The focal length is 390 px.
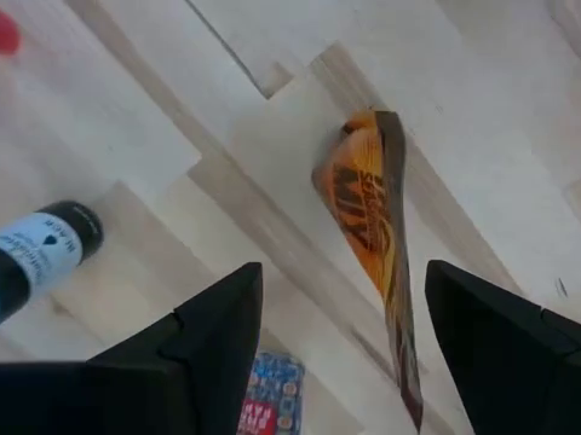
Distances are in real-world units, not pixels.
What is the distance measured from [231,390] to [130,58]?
172 mm

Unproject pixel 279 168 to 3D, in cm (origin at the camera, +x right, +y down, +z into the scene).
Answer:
(-0.5, -2.5, 20.3)

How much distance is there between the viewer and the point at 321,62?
184mm

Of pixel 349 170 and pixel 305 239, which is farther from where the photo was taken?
pixel 305 239

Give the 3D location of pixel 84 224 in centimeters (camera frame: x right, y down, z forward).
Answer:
(-10.7, 0.3, 21.2)

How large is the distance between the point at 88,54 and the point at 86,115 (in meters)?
0.03

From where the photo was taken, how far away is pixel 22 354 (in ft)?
0.87

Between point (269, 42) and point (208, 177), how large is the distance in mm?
73

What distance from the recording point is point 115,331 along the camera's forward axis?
250 mm

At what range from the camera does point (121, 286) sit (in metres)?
0.24

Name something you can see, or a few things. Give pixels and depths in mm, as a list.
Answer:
- dark bottle (15,261): 168 mm
- orange-brown packet (369,218): 143 mm

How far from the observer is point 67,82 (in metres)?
0.20

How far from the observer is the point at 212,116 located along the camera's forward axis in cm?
19.8

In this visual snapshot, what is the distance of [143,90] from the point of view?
19.8cm

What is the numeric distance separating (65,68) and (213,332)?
187 mm

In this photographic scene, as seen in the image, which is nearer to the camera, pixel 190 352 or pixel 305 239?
pixel 190 352

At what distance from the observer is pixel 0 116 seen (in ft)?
0.69

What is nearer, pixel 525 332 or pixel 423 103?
pixel 525 332
